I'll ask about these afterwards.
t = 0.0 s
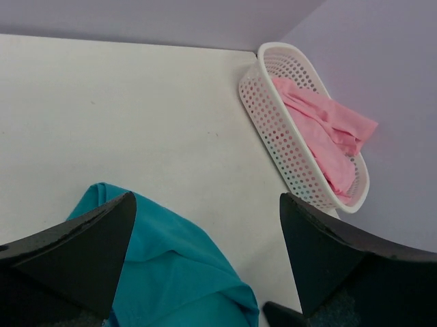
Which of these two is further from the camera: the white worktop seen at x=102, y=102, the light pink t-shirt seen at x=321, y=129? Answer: The light pink t-shirt.
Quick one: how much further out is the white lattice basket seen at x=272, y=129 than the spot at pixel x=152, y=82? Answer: 9.1 cm.
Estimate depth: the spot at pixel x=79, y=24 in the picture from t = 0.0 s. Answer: 32.5 cm.
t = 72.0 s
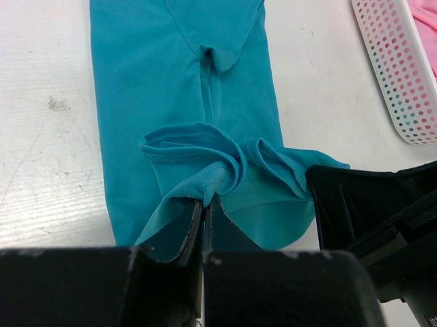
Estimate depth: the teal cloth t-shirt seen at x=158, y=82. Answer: 28.6 cm.
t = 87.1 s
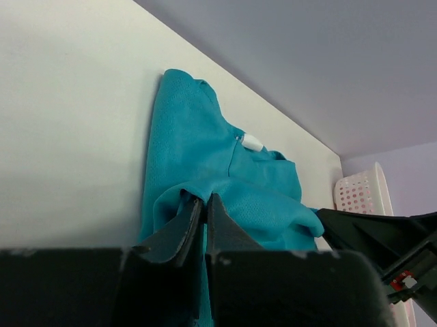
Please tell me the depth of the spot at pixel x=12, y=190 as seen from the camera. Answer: 11.2 cm.
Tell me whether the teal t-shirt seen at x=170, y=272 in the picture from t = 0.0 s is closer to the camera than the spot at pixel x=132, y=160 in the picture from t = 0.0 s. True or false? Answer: True.
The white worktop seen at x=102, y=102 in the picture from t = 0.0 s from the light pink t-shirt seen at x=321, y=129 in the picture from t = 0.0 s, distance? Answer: 44.3 cm.
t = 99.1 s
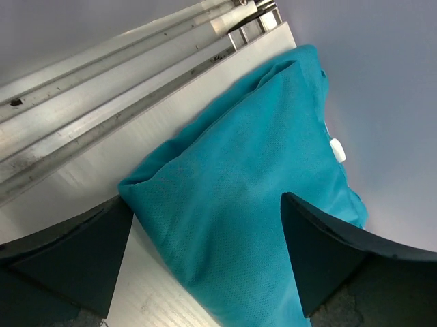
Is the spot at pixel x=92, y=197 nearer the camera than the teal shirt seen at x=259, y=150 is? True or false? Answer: True.
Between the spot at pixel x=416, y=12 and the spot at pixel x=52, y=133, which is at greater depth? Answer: The spot at pixel x=416, y=12.
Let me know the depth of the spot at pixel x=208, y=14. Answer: 22.0 cm.
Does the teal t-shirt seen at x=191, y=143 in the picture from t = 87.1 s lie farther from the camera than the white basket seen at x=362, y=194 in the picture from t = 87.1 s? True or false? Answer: False.
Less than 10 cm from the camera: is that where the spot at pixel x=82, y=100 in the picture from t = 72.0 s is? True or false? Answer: False.
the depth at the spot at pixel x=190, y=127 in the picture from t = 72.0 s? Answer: 20.3 cm.
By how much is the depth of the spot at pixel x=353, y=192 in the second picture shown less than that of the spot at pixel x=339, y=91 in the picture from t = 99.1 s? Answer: 9.7 cm.
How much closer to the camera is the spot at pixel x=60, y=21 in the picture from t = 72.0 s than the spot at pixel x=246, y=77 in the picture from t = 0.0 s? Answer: 23.7 cm.
